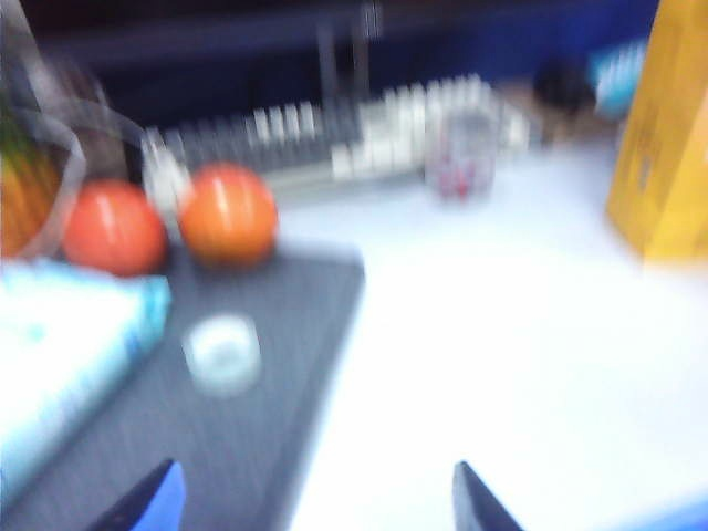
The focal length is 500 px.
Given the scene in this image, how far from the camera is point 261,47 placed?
63.2 cm

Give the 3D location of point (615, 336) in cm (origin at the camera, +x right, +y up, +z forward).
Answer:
(18.2, -5.1, 36.5)

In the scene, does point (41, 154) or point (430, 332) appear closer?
point (430, 332)

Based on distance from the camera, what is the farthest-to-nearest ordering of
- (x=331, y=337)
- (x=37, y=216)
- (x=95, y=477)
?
(x=37, y=216), (x=331, y=337), (x=95, y=477)

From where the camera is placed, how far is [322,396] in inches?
12.89

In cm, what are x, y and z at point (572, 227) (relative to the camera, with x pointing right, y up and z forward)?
(20.1, 3.8, 48.5)

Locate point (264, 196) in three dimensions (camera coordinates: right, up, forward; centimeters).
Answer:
(-8.0, 5.7, 40.8)

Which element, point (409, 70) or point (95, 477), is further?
point (409, 70)

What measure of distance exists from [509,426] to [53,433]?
0.858 ft

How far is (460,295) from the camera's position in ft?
1.352

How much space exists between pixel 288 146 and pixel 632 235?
366 mm

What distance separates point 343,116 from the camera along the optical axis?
2.045 ft

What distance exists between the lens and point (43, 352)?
0.293 m

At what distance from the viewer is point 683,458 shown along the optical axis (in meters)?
0.285

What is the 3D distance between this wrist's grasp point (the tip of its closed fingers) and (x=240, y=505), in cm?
18.4

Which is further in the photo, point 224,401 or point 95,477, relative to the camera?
point 224,401

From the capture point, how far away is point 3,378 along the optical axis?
0.276 meters

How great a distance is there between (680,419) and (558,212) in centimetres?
25.1

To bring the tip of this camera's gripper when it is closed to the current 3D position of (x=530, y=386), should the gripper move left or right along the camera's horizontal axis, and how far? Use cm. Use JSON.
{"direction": "right", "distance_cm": 11.9}

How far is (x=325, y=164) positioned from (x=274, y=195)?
0.065 m

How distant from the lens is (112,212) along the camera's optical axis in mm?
386

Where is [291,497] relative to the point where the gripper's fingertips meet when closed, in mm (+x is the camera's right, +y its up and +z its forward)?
(-30, -90, 184)

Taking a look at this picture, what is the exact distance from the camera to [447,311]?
39.7 centimetres

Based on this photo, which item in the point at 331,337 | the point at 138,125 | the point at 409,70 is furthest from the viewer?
the point at 409,70

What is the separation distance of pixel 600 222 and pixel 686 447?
0.249 m

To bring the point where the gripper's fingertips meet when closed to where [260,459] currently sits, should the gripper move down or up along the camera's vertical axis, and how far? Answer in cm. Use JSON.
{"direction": "down", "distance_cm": 6.6}

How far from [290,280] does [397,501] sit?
7.50 inches
